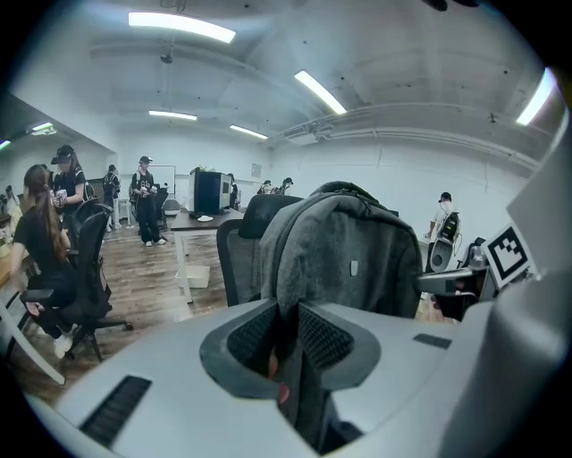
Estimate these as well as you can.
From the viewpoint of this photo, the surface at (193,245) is 233.6cm away.
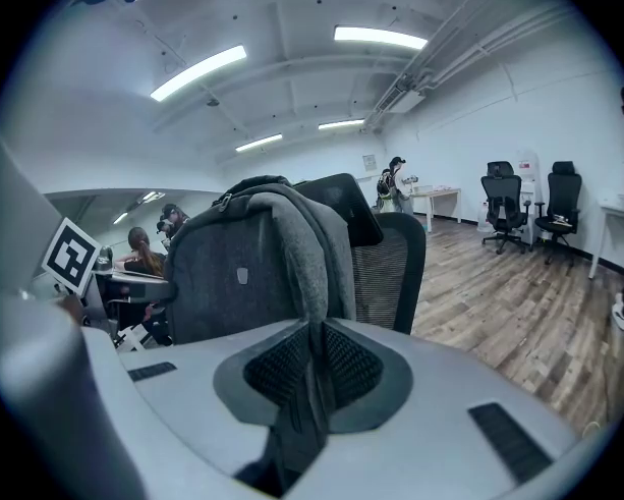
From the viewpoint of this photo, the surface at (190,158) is 319.1cm away.
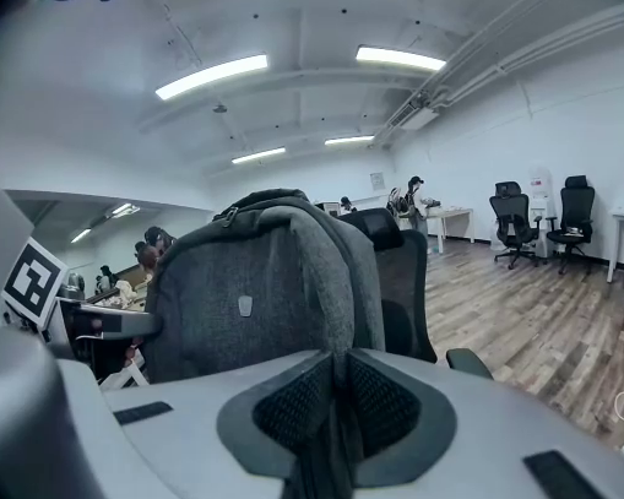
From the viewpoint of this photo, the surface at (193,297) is 18.2cm away.
